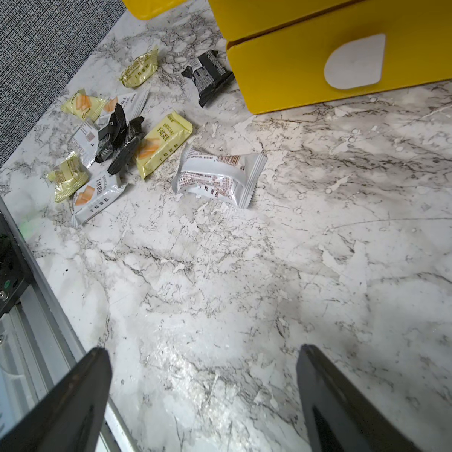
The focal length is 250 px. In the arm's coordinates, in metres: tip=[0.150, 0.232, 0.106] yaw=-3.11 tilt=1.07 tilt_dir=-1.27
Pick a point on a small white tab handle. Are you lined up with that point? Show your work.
Small white tab handle: pixel (353, 64)
Spot straight below the gripper: (267, 372)
Gap right in the picture ≈ 0.101 m
Gap up in the picture ≈ 0.185 m
Picture right, in the arm's axes = (cos(yaw), sin(yaw)) = (cos(-3.11), sin(-3.11)) = (-1.000, -0.032)
Picture up, in the arm's axes = (-sin(yaw), cos(yaw)) = (0.032, -1.000)
Move = gap right · picture right + gap up · picture up = 0.101 · (-1.000, -0.032) + 0.185 · (0.032, -1.000) = (-0.095, -0.188) m
New position = tip + move = (0.150, 0.232) + (-0.095, -0.188) = (0.055, 0.044) m
Distance to move = √((-0.095)² + (-0.188)²) = 0.211 m
Lined up (within 0.02 m)? 0.211 ≥ 0.02, so no
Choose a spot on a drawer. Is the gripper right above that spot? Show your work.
Drawer: pixel (446, 40)
Spot straight below the gripper: (267, 372)
Gap right in the picture ≈ 0.155 m
Gap up in the picture ≈ 0.178 m
Picture right, in the arm's axes = (cos(yaw), sin(yaw)) = (cos(-3.11), sin(-3.11)) = (-1.000, -0.032)
Picture up, in the arm's axes = (-sin(yaw), cos(yaw)) = (0.032, -1.000)
Move = gap right · picture right + gap up · picture up = 0.155 · (-1.000, -0.032) + 0.178 · (0.032, -1.000) = (-0.149, -0.183) m
New position = tip + move = (0.150, 0.232) + (-0.149, -0.183) = (0.001, 0.049) m
Distance to move = √((-0.149)² + (-0.183)²) = 0.236 m
Lined up (within 0.02 m)? 0.236 ≥ 0.02, so no
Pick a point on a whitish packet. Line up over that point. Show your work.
Whitish packet: pixel (213, 176)
Spot straight below the gripper: (267, 372)
Gap right in the picture ≈ -0.026 m
Gap up in the picture ≈ 0.149 m
Picture right, in the arm's axes = (cos(yaw), sin(yaw)) = (cos(-3.11), sin(-3.11)) = (-1.000, -0.032)
Picture up, in the arm's axes = (-sin(yaw), cos(yaw)) = (0.032, -1.000)
Move = gap right · picture right + gap up · picture up = -0.026 · (-1.000, -0.032) + 0.149 · (0.032, -1.000) = (0.031, -0.148) m
New position = tip + move = (0.150, 0.232) + (0.031, -0.148) = (0.181, 0.084) m
Distance to move = √(0.031² + (-0.148)²) = 0.151 m
Lined up already (within 0.02 m)? 0.151 ≥ 0.02, so no
